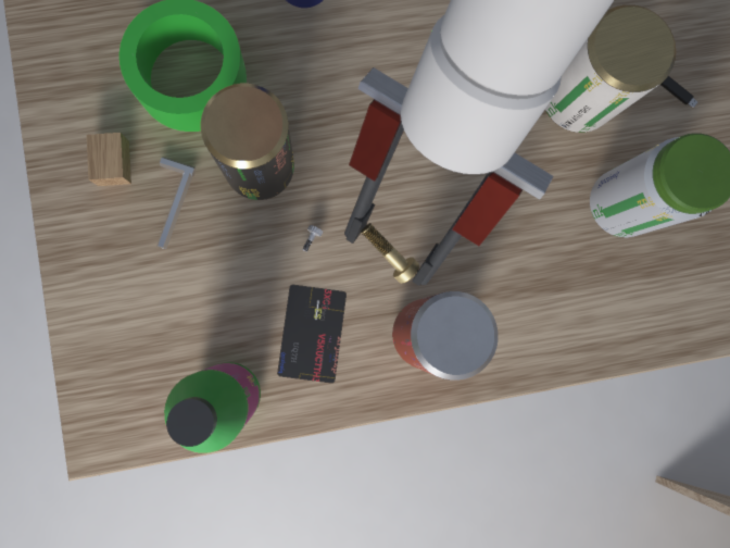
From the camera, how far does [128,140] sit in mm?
565

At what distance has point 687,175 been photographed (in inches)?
18.64

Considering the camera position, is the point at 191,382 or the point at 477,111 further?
the point at 191,382

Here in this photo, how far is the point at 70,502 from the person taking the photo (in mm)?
1187

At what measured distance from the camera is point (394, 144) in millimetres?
330

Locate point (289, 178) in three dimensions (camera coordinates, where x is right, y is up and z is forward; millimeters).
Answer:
(-70, 88, 558)

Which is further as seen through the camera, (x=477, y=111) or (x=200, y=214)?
(x=200, y=214)

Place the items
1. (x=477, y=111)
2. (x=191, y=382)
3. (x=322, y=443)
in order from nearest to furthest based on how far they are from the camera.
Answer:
(x=477, y=111), (x=191, y=382), (x=322, y=443)

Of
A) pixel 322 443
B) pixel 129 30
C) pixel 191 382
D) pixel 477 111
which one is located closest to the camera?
pixel 477 111

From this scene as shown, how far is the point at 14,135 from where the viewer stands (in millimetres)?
1243

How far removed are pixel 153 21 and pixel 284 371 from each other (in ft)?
1.090

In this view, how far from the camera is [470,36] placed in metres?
0.235

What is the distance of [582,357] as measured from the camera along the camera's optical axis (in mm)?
581

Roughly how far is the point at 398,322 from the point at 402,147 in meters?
0.172

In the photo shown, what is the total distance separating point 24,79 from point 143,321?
25.5 centimetres

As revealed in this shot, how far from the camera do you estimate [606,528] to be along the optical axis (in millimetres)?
1265

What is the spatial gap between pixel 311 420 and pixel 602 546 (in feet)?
3.227

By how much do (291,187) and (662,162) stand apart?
1.035ft

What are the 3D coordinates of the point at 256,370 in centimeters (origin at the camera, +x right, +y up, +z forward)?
(-10.0, -8.9, 55.7)

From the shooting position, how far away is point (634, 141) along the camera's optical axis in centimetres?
60.5

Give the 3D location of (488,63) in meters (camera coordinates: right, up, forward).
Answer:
(0.048, 0.082, 0.238)

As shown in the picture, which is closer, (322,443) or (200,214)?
(200,214)

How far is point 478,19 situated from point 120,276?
43.4 cm
